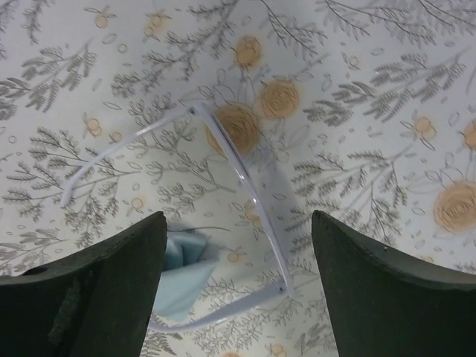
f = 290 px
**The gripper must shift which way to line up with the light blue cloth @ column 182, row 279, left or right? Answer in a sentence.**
I'm going with left.

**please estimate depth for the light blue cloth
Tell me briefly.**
Around 231 mm.

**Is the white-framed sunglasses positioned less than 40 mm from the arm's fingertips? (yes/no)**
no

